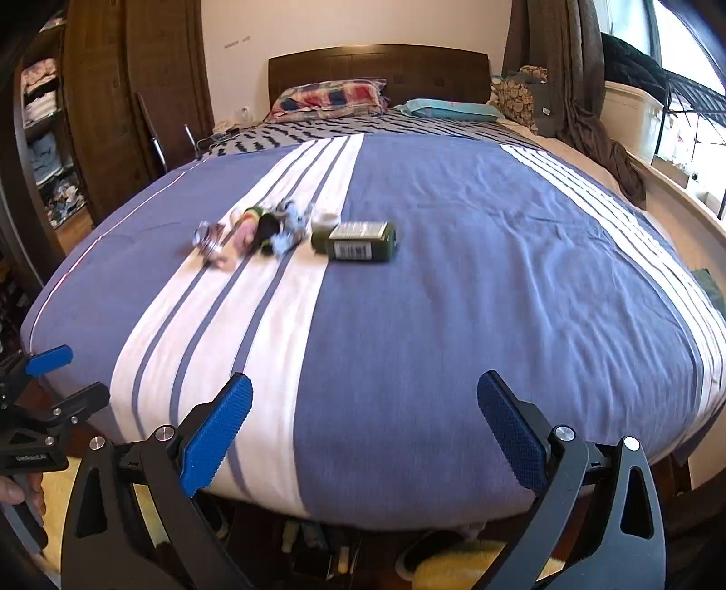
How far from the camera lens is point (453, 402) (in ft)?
0.516

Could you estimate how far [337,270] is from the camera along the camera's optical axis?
0.835ft

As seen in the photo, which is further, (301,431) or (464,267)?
(464,267)

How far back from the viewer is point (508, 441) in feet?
0.247

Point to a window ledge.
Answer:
[681,191]

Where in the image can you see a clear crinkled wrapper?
[210,243]

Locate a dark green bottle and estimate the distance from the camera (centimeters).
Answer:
(362,242), 24.9 centimeters

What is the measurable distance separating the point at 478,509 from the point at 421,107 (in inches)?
61.34

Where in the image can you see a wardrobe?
(114, 114)

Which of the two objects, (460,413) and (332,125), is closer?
(460,413)

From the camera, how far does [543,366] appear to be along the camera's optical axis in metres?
0.163

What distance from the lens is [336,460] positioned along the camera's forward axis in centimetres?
14.8

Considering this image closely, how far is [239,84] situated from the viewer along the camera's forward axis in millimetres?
1449

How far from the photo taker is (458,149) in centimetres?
62.5

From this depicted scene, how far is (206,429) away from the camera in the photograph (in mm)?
70

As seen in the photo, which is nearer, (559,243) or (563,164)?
(559,243)

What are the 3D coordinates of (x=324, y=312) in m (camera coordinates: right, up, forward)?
(-0.029, -0.011, 0.214)

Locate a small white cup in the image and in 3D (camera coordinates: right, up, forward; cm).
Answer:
[326, 220], at (-4.0, 8.5, 29.6)

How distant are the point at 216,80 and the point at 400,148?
6.321ft

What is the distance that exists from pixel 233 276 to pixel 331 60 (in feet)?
6.029

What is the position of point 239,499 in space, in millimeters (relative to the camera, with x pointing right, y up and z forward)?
(-101, -165, 170)

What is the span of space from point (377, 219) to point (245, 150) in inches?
32.95
